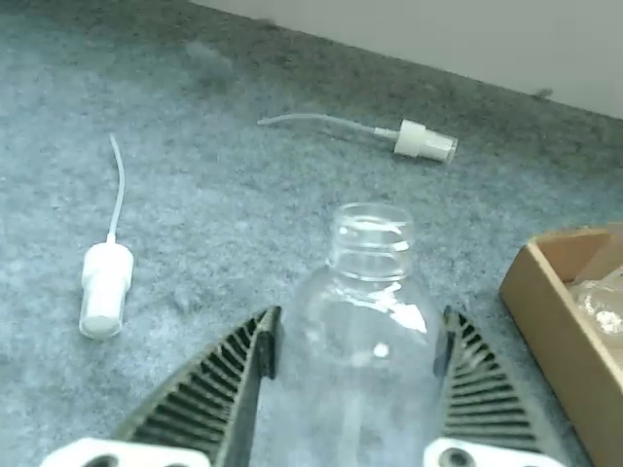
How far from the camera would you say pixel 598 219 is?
0.962ft

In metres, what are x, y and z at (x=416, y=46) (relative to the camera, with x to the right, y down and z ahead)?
(0.086, -0.173, 0.406)

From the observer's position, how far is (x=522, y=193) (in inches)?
11.99

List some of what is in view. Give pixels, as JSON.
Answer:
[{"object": "uncapped clear bottle", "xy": [368, 282]}]

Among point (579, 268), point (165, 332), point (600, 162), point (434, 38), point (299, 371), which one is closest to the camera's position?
point (299, 371)

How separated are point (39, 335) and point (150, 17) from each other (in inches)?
13.52

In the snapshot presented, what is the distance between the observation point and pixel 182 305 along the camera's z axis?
0.729 ft

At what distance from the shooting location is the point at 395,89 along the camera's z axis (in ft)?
1.250

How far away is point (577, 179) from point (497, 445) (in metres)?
0.296

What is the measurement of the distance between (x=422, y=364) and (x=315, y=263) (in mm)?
145

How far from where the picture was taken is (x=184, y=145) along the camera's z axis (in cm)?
30.9

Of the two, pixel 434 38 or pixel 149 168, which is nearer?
pixel 149 168

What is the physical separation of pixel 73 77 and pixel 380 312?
357 mm

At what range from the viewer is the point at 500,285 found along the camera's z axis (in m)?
0.243

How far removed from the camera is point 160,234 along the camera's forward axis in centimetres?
25.3

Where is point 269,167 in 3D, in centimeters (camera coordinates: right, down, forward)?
(-3.6, -4.5, 30.0)

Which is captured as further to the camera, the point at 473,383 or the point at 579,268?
the point at 579,268

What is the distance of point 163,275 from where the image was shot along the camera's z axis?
0.770ft
